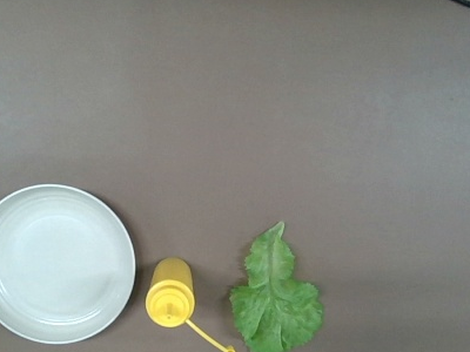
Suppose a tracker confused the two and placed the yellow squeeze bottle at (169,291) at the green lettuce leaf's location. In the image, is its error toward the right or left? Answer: Right.
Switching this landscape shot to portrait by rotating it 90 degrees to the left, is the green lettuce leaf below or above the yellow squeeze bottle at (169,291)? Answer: Above.
